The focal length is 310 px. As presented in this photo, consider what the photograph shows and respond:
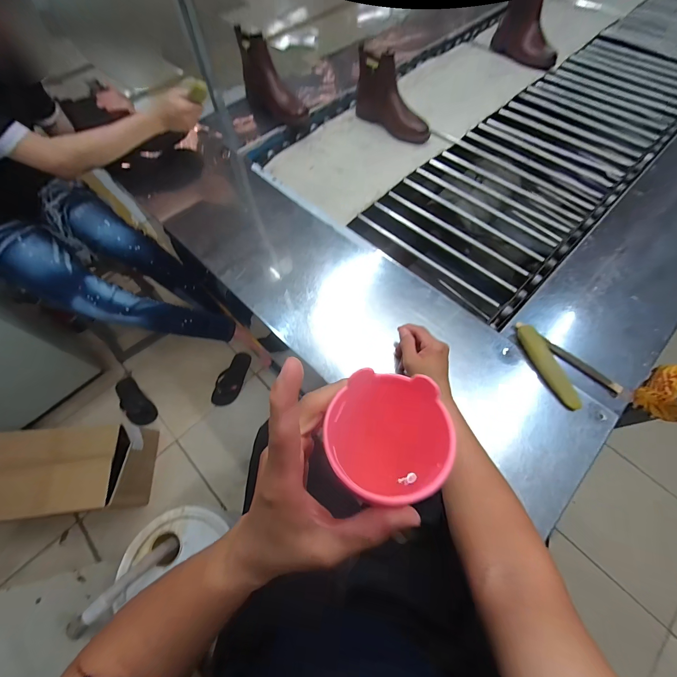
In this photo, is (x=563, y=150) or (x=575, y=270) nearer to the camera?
(x=575, y=270)

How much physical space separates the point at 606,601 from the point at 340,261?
1381mm

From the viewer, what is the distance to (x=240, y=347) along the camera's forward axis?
1382 millimetres

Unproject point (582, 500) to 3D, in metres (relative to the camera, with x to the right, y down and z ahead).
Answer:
(0.868, 0.576, 1.100)

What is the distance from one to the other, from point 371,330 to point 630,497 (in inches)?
45.81

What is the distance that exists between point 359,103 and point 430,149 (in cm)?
27.3

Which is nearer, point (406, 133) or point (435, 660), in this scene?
point (435, 660)

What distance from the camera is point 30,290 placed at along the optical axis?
3.036 ft

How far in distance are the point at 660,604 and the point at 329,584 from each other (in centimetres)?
129.0

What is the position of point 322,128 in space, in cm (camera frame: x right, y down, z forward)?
(-5.1, -65.8, 96.9)

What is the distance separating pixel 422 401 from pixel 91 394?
1543 mm

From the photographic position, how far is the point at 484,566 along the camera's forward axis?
32.4 cm

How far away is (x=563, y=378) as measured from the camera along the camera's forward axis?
0.53 m

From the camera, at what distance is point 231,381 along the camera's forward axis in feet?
4.37

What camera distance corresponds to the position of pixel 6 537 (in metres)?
1.07

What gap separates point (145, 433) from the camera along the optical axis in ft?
3.91

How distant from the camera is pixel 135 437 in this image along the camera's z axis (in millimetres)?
1045

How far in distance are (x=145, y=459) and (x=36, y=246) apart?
77.9cm

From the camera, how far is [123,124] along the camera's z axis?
71.6 centimetres

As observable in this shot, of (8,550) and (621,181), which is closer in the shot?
(621,181)

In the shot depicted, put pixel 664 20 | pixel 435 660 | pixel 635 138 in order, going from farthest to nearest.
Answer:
pixel 664 20
pixel 635 138
pixel 435 660

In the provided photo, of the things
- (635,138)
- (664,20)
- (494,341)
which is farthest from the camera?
(664,20)

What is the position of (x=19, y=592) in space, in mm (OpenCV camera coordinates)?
(-658, 524, 639)
